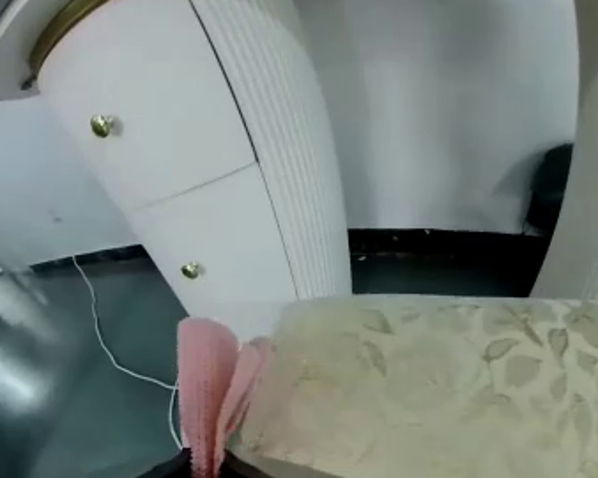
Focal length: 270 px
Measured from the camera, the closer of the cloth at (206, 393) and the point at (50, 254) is the cloth at (206, 393).
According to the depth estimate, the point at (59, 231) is 50.4 inches from the camera.
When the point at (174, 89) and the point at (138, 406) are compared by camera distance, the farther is the point at (138, 406).
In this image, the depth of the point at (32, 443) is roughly 16.0 inches.
